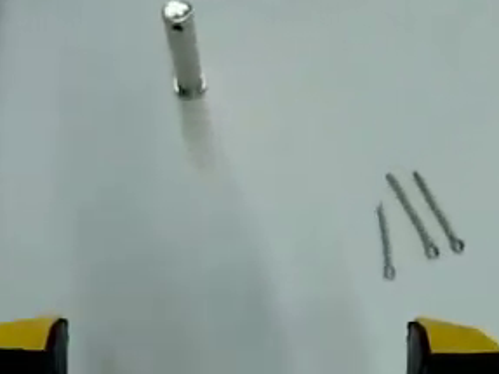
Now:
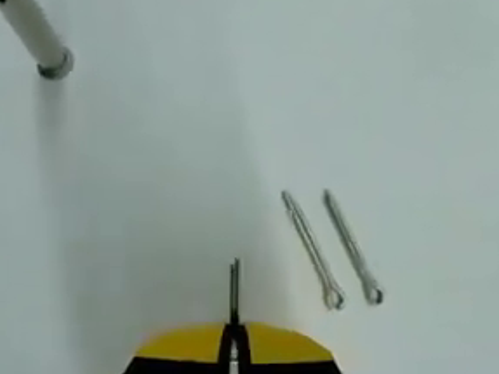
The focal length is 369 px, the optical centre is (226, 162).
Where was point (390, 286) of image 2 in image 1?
[469, 240]
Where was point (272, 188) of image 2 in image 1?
[379, 173]
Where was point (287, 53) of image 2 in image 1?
[370, 72]
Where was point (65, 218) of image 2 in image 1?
[223, 211]
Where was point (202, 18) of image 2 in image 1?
[303, 48]
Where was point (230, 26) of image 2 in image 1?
[325, 54]
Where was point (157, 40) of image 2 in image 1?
[272, 67]
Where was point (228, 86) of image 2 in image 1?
[334, 100]
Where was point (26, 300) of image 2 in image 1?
[192, 285]
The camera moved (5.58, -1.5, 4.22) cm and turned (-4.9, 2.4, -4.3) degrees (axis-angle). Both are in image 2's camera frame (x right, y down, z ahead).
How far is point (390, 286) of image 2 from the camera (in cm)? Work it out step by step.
In image 1: (469, 240)
Lens distortion: too large to triangulate
Estimated depth ≈ 14.0 cm
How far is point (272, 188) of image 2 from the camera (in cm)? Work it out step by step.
In image 1: (379, 173)
Lens distortion: too large to triangulate
Estimated depth ≈ 14.9 cm
